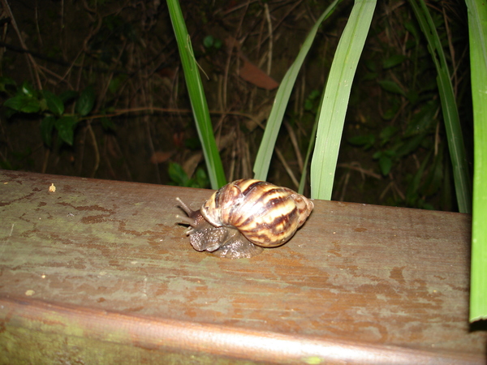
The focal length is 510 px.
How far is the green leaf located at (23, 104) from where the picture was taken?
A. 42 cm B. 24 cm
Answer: A.
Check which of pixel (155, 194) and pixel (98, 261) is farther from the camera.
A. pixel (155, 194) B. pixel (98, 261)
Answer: A.
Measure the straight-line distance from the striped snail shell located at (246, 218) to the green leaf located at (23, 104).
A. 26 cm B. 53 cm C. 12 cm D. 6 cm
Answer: A.
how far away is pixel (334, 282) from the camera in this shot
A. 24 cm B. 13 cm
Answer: A.
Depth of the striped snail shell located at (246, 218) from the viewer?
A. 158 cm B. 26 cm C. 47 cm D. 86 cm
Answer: B.
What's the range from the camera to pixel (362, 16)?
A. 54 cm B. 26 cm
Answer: B.
